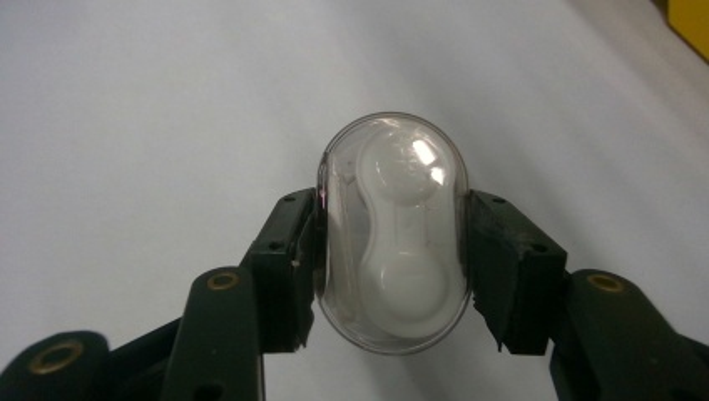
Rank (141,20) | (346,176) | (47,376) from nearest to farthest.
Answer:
(47,376), (346,176), (141,20)

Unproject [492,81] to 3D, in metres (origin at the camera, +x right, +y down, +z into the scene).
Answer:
(0.061, -0.053, 0.160)

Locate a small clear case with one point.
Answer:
(393, 233)

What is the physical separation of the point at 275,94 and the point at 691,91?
0.179 m

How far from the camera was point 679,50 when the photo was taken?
0.157 m

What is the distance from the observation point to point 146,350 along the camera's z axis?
6.2cm

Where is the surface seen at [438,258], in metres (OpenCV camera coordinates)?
(0.018, 0.013, 0.079)

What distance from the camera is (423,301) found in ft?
0.245

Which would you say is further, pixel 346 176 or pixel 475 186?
pixel 475 186

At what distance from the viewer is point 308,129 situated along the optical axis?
160 mm

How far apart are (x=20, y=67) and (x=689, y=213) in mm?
307

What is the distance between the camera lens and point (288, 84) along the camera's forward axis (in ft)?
0.549

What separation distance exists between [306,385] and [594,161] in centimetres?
14.3

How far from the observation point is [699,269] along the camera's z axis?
0.133 metres

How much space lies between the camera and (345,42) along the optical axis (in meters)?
0.171

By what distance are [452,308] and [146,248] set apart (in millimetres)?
131

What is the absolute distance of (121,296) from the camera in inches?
5.77

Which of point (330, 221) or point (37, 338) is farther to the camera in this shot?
point (37, 338)
